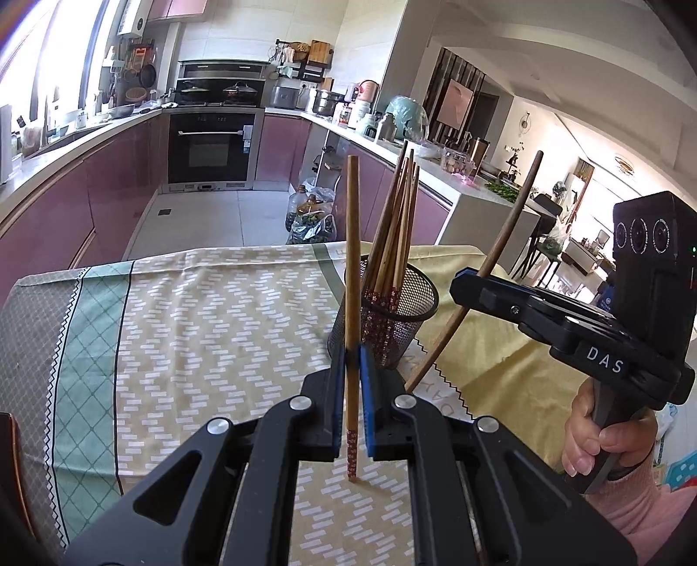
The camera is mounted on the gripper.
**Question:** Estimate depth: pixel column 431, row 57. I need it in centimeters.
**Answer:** 238.4 cm

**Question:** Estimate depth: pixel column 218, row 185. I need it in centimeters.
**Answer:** 211.2 cm

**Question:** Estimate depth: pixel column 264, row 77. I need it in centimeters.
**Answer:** 195.8 cm

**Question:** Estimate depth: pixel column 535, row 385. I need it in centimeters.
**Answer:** 30.0 cm

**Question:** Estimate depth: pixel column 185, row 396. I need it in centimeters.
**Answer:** 19.0 cm

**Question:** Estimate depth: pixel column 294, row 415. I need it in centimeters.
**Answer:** 7.3 cm

